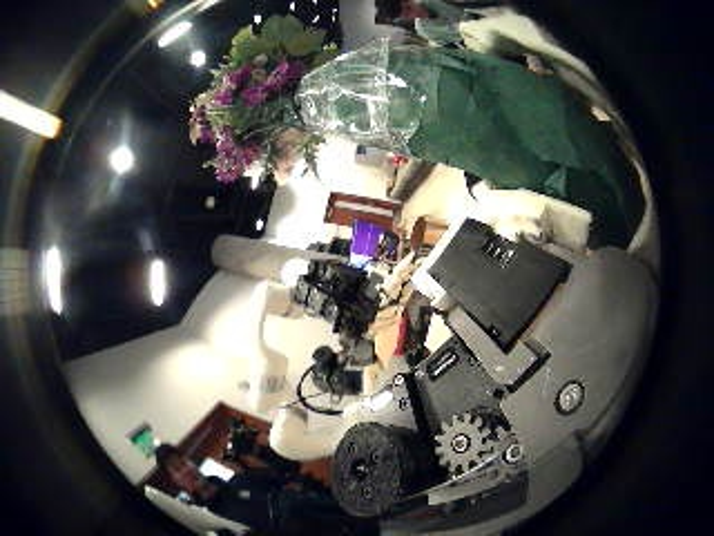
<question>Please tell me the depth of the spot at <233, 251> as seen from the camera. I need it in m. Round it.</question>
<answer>2.28</answer>
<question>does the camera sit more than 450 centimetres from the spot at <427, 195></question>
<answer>no</answer>
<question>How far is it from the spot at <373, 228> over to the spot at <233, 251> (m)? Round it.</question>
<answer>2.14</answer>
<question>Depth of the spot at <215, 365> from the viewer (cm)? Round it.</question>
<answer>136</answer>
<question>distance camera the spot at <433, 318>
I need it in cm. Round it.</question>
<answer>72</answer>
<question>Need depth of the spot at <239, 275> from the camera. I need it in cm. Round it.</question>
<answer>249</answer>
